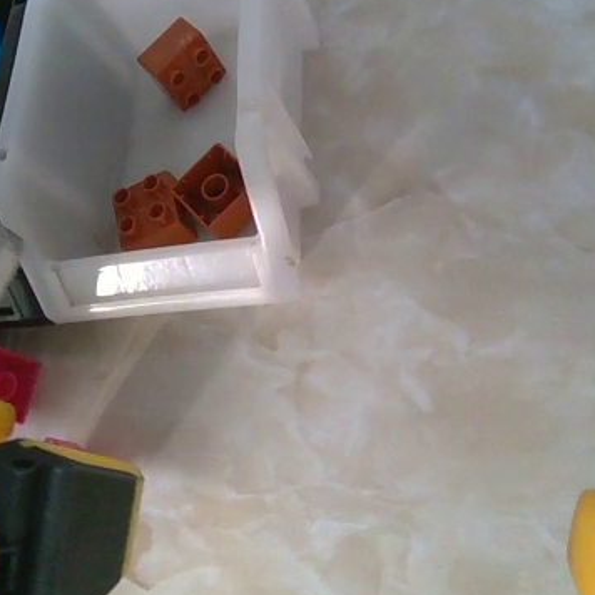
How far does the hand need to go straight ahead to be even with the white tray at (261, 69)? About 0.182 m along the axis.
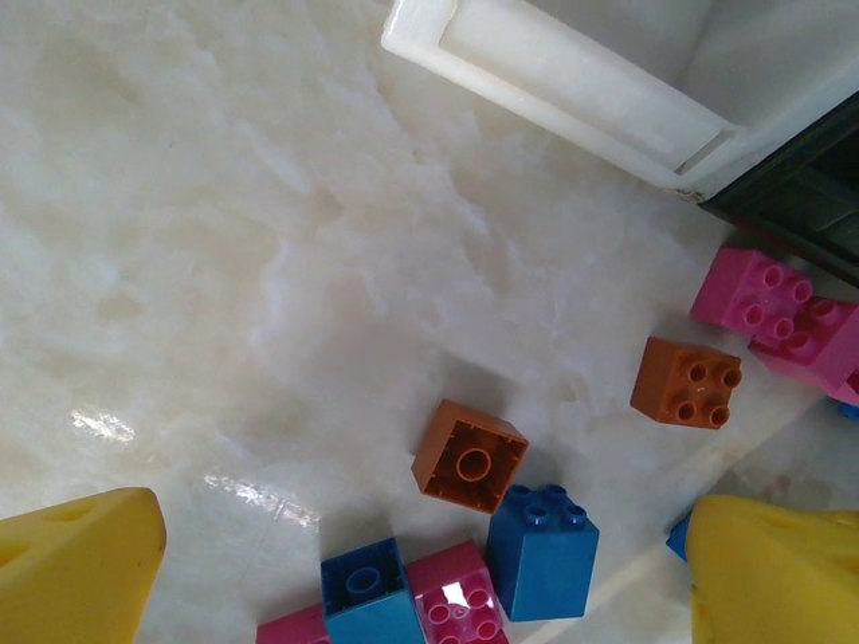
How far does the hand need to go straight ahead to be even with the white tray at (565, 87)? About 0.102 m along the axis.
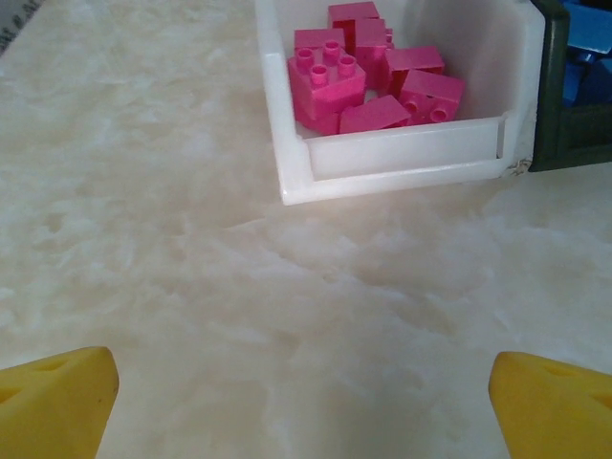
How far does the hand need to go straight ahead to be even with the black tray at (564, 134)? About 0.104 m along the axis.
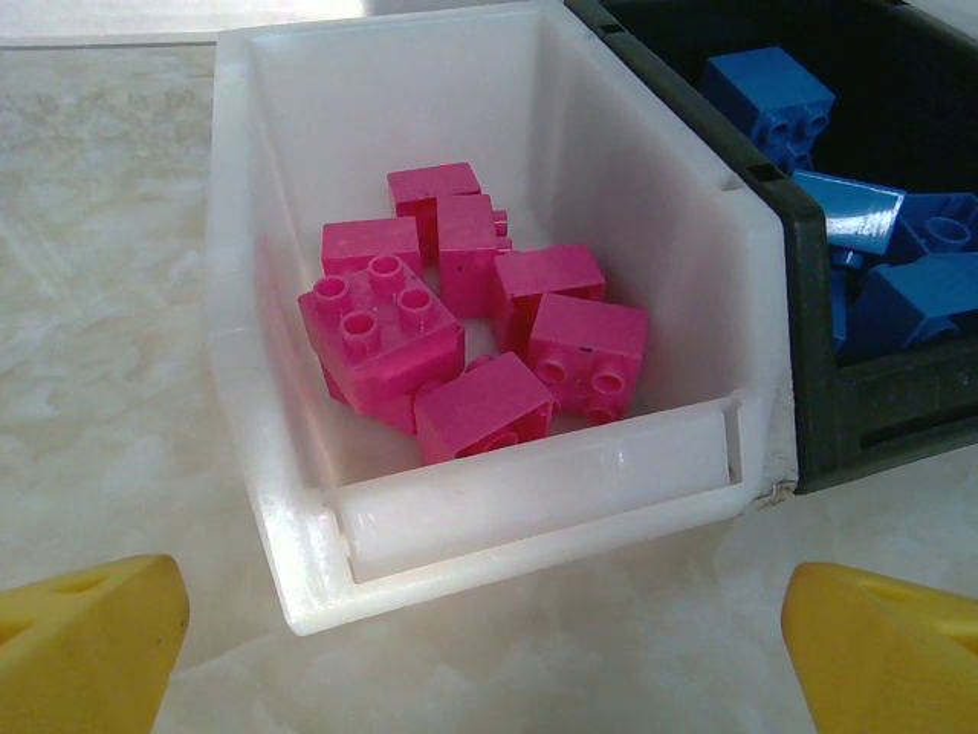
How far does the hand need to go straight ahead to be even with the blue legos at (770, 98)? About 0.166 m along the axis.
